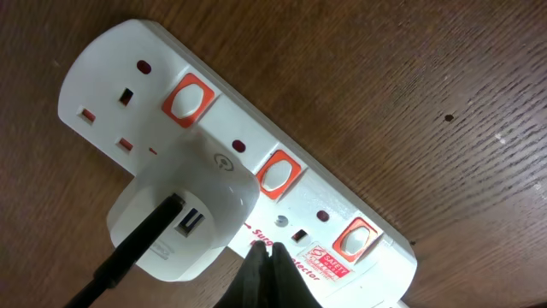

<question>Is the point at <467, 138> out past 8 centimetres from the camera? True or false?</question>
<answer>true</answer>
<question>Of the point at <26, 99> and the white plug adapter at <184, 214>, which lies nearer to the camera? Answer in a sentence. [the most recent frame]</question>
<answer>Out of the point at <26, 99> and the white plug adapter at <184, 214>, closest to the camera is the white plug adapter at <184, 214>.</answer>
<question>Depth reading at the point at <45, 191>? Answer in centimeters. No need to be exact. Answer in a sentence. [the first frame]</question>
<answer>The depth at the point at <45, 191> is 20 centimetres.</answer>
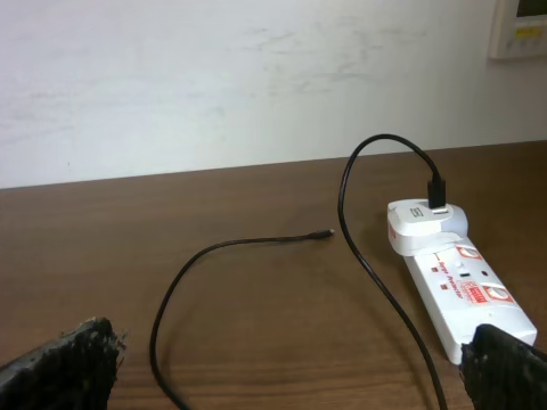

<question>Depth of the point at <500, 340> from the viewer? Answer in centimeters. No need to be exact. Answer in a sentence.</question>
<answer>Along the camera's viewing axis, the point at <500, 340> is 8 centimetres out.</answer>
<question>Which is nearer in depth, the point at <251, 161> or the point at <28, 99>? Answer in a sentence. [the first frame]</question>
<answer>Between the point at <251, 161> and the point at <28, 99>, the lens is nearest to the point at <251, 161>.</answer>
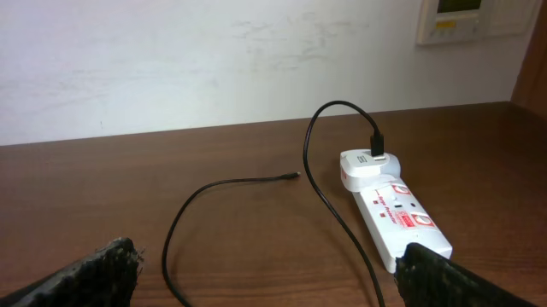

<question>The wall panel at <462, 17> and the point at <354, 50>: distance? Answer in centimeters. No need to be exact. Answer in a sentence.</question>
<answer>The point at <354, 50> lies at a distance from the wall panel at <462, 17> of about 21 centimetres.</answer>
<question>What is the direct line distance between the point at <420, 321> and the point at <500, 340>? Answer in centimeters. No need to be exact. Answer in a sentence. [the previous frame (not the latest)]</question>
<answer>From the point at <420, 321> to the point at <500, 340> it is 25 centimetres.</answer>
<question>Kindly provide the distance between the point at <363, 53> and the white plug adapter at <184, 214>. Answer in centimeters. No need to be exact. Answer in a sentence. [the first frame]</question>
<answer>Going straight from the point at <363, 53> to the white plug adapter at <184, 214> covers 11 centimetres.</answer>
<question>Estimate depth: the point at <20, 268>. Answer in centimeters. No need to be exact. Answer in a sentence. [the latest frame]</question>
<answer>The estimated depth of the point at <20, 268> from the camera is 32 centimetres.</answer>
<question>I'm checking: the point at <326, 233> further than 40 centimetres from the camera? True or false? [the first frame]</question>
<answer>false</answer>
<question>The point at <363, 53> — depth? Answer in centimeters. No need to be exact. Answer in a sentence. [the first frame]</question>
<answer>The point at <363, 53> appears at a camera distance of 14 centimetres.</answer>
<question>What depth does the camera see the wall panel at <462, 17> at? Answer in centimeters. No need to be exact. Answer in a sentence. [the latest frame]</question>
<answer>The estimated depth of the wall panel at <462, 17> from the camera is 53 centimetres.</answer>
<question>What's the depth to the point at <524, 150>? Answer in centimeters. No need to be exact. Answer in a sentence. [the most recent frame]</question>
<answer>The point at <524, 150> appears at a camera distance of 45 centimetres.</answer>
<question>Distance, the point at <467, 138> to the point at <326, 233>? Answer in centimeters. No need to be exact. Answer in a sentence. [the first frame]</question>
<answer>The Euclidean distance from the point at <467, 138> to the point at <326, 233> measures 9 centimetres.</answer>
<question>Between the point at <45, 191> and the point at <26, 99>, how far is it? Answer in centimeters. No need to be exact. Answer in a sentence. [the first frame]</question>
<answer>The real-world distance between the point at <26, 99> and the point at <45, 191> is approximately 7 centimetres.</answer>
